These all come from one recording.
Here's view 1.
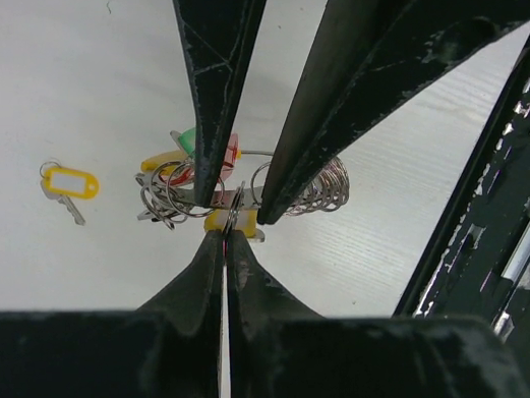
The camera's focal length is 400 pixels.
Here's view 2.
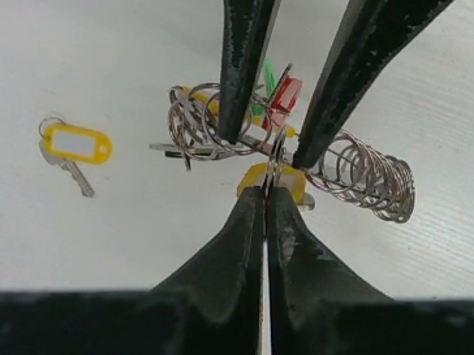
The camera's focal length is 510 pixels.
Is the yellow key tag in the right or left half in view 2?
Left
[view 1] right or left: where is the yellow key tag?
Left
